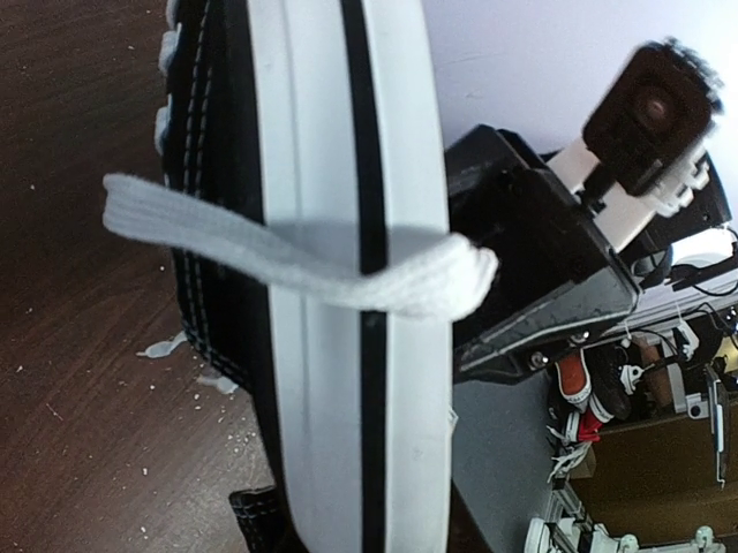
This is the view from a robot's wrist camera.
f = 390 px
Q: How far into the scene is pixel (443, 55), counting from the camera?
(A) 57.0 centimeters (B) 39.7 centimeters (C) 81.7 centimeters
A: (A) 57.0 centimeters
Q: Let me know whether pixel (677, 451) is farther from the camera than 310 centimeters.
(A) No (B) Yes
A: (A) No
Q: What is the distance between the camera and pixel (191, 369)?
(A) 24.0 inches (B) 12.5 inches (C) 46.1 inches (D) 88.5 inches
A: (B) 12.5 inches
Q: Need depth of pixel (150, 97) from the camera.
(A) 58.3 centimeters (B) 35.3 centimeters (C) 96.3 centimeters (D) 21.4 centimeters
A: (B) 35.3 centimeters
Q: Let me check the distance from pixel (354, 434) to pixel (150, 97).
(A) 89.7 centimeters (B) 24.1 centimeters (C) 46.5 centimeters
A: (C) 46.5 centimeters
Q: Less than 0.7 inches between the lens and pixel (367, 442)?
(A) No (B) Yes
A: (A) No
